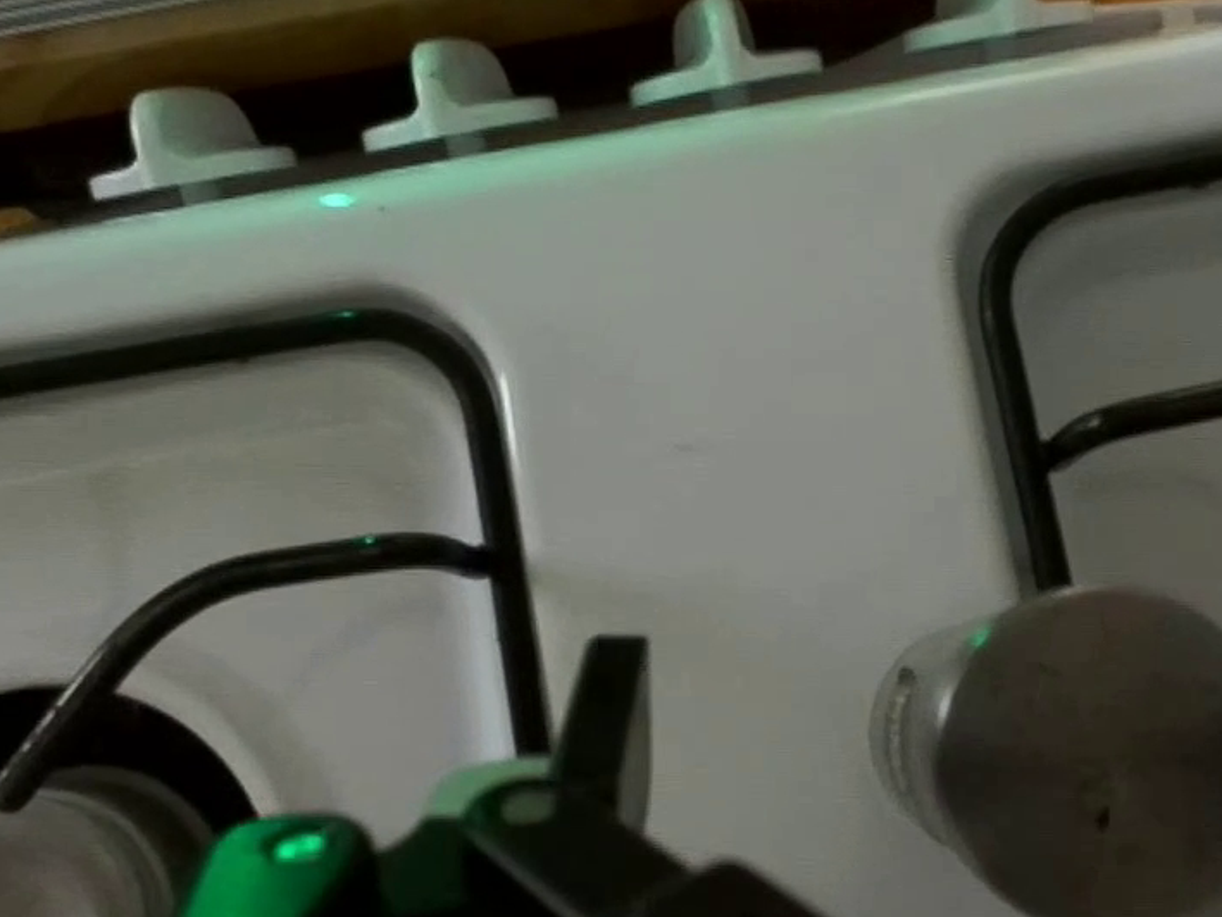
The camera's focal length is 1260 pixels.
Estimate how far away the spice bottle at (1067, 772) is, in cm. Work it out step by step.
Physical size ≈ 4.3 cm
Opposite edges: (976, 874), (1206, 618)
Size in the image = √((1206 - 976)² + (874 - 618)²) = 344 px
Depth = focal length · physical size / size in the image = 1260 · 4.3 / 344 = 15.8 cm
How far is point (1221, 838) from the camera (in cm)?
15.4
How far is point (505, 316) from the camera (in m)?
0.264
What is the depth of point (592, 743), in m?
0.128
